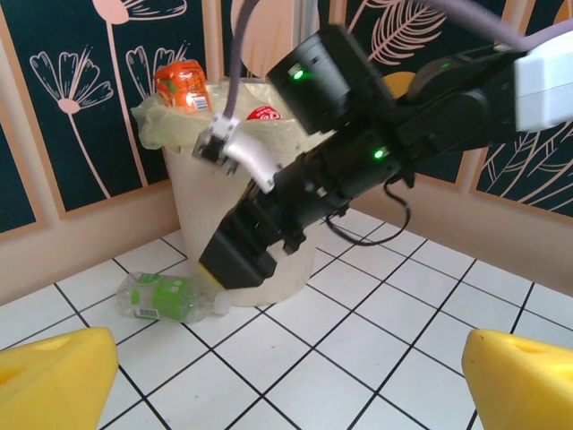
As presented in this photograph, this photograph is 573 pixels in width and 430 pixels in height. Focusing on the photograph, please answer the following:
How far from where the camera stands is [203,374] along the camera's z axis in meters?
0.453

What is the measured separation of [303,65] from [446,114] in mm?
103

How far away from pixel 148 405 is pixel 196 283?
20.4 centimetres

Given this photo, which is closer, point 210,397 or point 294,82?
point 294,82

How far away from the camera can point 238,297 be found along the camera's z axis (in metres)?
0.548

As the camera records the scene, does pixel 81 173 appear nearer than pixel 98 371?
No

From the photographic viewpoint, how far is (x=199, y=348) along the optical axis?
0.486 m

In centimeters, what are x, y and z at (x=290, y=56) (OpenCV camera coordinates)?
(0.4, -11.3, 25.0)

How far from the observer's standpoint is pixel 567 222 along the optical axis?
630 millimetres

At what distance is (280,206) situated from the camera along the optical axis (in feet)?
0.973

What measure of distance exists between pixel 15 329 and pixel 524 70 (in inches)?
25.92

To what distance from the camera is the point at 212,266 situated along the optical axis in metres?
0.299

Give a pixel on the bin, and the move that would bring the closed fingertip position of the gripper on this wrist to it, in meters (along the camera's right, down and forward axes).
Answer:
(192, 196), offset (-0.125, -0.062, 0.381)

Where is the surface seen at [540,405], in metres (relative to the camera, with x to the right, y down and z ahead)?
(0.049, 0.036, 0.068)

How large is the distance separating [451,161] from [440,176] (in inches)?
1.60

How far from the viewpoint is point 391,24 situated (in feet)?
2.341

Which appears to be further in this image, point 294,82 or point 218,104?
point 218,104

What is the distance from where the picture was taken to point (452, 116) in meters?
0.232
